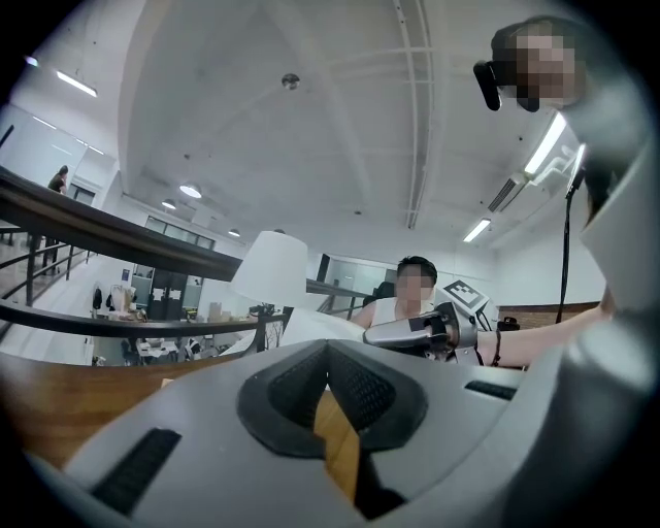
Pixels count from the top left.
Question: closest to cam between pixel (197, 191) and pixel (204, 203)?
Answer: pixel (197, 191)

Question: Pixel (203, 201) is how far from the camera? No need to be exact.
Answer: approximately 4.2 m

Question: Where along the depth axis is pixel (464, 215), counting from the camera? No need to be exact.
Answer: approximately 2.9 m

Question: does pixel (381, 176) exceed 7 m in distance from the camera
Reply YES or NO.
Answer: NO

Question: Estimate the camera's range to pixel (423, 166). No need to be exact.
Answer: approximately 2.2 m

Question: Pixel (423, 166) to pixel (383, 140), how far? No need to be exact.
Answer: approximately 0.8 m

